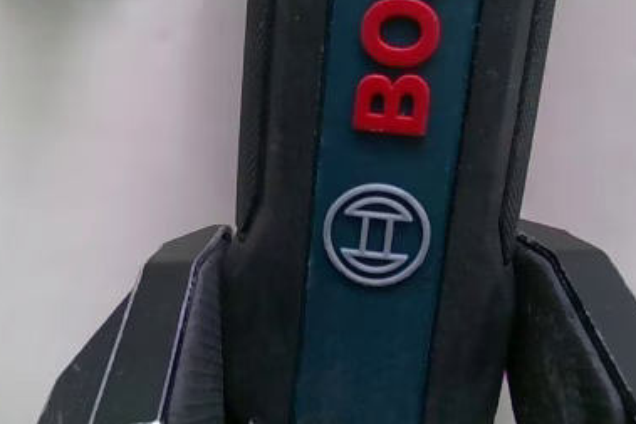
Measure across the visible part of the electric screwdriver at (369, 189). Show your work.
Real size ~ 3.4 cm
Edges: (238, 179), (519, 202)
Size in the image = sqrt((519 - 238)**2 + (202 - 179)**2) = 282 px
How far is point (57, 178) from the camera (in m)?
0.11
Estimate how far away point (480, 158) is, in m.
0.07
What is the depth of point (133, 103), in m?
0.10
